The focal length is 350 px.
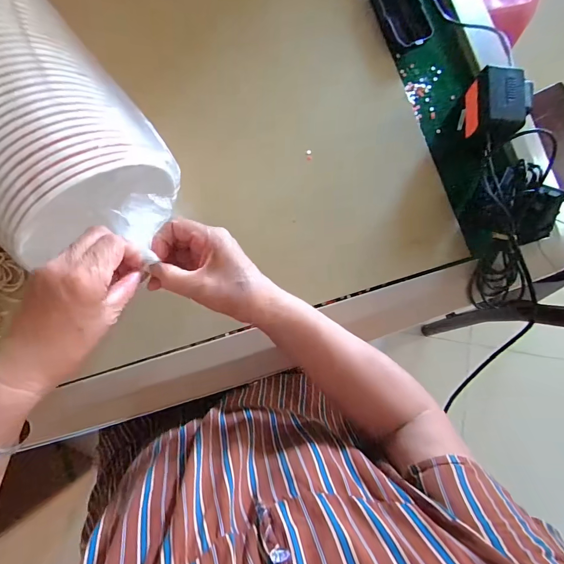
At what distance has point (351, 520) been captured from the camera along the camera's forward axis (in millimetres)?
253

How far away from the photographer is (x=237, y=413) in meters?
0.420

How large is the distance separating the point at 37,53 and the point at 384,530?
462 mm

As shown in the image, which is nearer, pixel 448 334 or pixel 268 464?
pixel 268 464

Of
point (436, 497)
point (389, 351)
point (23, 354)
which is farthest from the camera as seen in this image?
point (389, 351)

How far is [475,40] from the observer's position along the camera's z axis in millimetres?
503

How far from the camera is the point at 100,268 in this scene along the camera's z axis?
0.830 feet

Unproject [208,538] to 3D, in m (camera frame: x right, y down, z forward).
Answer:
(-0.052, 0.182, 0.241)

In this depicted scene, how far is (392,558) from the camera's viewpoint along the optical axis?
22.3cm

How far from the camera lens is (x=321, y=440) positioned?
370mm

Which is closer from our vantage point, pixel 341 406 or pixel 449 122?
pixel 341 406

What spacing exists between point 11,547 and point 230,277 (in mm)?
878

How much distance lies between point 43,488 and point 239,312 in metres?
0.995

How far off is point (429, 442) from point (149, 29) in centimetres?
66.9

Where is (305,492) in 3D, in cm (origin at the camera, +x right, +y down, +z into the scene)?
(1.8, 17.0, 27.9)

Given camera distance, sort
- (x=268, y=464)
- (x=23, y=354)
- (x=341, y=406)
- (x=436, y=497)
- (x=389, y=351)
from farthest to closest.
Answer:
(x=389, y=351) → (x=341, y=406) → (x=268, y=464) → (x=436, y=497) → (x=23, y=354)

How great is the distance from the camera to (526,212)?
42.3 centimetres

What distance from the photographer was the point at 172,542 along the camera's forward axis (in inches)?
9.07

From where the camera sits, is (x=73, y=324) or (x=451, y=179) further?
(x=451, y=179)

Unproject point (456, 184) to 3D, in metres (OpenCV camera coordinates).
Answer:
(0.234, -0.131, 0.488)

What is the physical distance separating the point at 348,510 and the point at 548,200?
0.395 meters

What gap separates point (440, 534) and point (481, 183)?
391mm

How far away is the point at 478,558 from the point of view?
22.2cm
